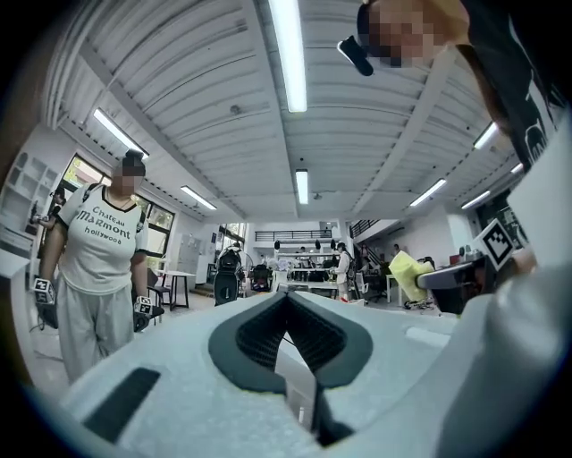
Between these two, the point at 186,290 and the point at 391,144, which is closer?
the point at 391,144

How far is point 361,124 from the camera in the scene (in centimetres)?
153.2

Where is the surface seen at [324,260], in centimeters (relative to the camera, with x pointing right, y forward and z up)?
(110.5, 367.4, -101.6)

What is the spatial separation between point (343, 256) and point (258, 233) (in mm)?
3716

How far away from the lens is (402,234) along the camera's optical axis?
177.50 inches

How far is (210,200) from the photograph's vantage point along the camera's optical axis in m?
3.585

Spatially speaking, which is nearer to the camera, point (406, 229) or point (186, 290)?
point (186, 290)

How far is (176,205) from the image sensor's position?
3.699 meters

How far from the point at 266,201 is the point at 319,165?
6.377 ft

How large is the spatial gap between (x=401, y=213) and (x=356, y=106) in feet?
14.369

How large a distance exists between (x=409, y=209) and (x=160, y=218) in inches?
332.71

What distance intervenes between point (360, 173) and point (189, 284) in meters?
5.874

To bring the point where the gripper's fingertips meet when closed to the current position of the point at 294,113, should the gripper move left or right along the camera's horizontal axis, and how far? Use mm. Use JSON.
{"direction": "right", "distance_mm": 106}

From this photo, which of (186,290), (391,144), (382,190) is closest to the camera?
(391,144)

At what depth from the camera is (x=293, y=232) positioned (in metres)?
5.523

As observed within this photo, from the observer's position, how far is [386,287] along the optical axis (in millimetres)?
3194

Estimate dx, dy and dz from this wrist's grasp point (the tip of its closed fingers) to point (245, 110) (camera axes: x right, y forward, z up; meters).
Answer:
(-0.543, 1.313, 1.567)

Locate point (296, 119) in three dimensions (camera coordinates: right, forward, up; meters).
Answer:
(0.143, 1.582, 1.461)

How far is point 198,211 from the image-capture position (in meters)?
4.520

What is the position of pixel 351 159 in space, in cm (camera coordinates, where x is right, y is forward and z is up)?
(122.1, 221.8, 121.5)

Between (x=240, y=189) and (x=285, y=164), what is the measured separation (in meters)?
1.570

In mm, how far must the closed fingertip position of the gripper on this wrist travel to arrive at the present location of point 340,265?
2881

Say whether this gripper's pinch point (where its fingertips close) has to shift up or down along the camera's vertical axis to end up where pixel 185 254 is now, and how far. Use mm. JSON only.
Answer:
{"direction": "down", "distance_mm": 898}

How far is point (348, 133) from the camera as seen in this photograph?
1.717 meters

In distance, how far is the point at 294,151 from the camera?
7.047ft

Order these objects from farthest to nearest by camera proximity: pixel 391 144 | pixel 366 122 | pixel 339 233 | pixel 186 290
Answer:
pixel 339 233 > pixel 186 290 > pixel 391 144 > pixel 366 122

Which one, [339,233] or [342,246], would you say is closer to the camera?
[342,246]
